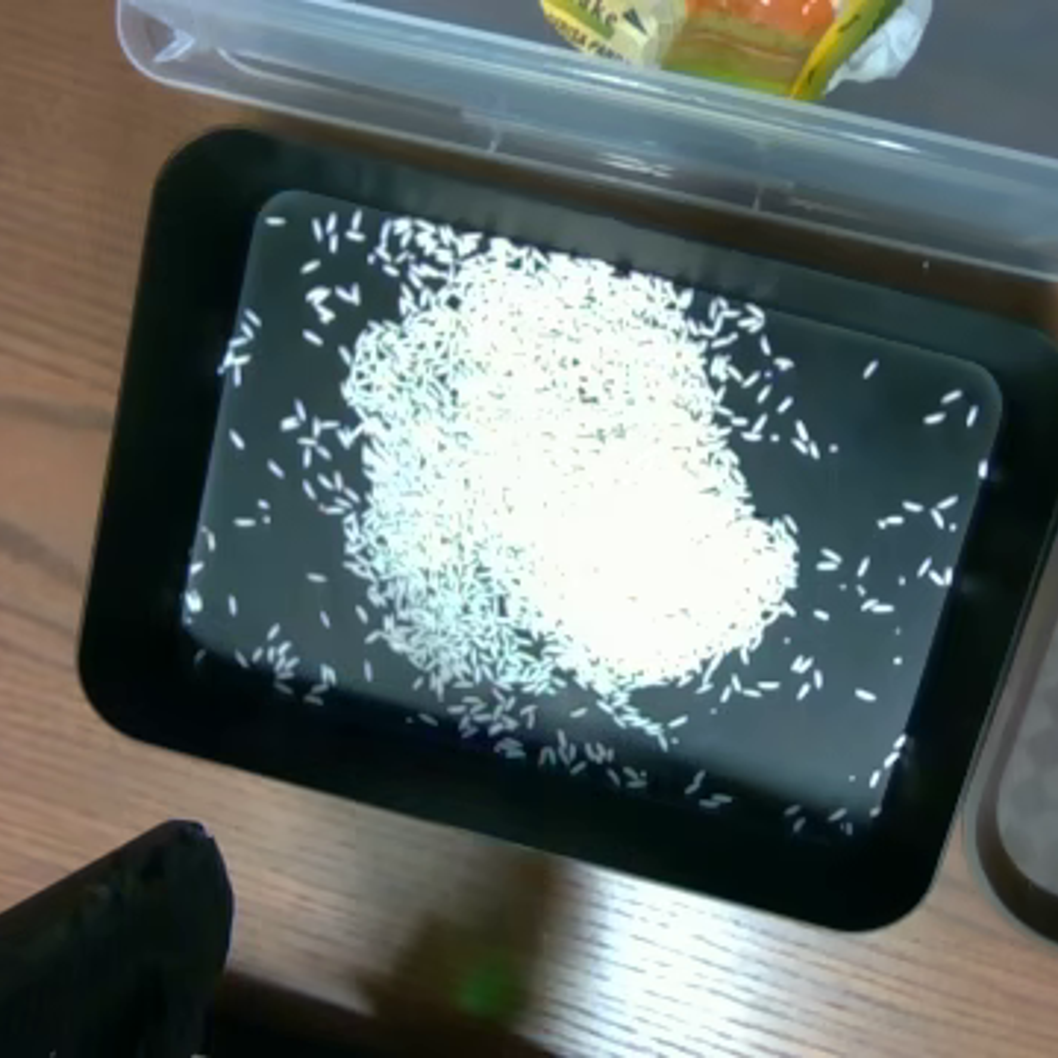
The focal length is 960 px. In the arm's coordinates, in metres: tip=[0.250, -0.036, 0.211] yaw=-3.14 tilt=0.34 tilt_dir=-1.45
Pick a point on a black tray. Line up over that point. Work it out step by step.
Black tray: pixel (836, 877)
Where the gripper would land: (668, 551)
Gap right in the image ~ 0.058 m
Gap up in the image ~ -0.105 m
Image right, in the arm's axes = (cos(yaw), sin(yaw)) = (cos(-3.14), sin(-3.14)) = (-1.000, -0.002)
Image up, in the arm's axes = (-sin(yaw), cos(yaw)) = (0.002, -1.000)
Move = gap right * image right + gap up * image up = 0.058 * (-1.000, -0.002) + (-0.105) * (0.002, -1.000) = (-0.058, 0.105) m
Goal = tip + move = (0.250, -0.036) + (-0.058, 0.105) = (0.192, 0.069) m
Length of the move = sqrt((-0.058)**2 + 0.105**2) = 0.120 m
Lined up before moving (within 0.02 m)? 0.120 >= 0.02, so no
